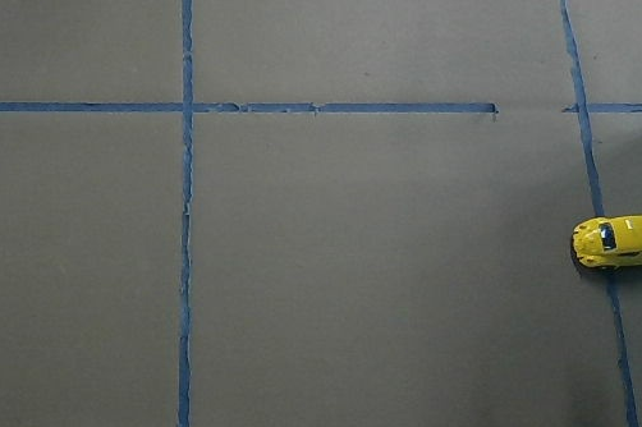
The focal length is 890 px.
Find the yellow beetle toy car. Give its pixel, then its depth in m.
(613, 240), 0.811 m
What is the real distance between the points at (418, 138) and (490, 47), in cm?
13.3
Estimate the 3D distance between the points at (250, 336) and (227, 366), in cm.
3.6
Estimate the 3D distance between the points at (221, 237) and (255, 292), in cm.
6.3
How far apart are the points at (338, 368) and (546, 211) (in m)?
0.258
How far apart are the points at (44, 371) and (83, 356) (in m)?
0.038
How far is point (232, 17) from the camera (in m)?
0.937
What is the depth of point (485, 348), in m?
0.817
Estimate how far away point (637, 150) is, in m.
0.890
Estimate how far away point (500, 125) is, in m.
0.894
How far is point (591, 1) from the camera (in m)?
0.943
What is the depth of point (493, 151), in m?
0.888
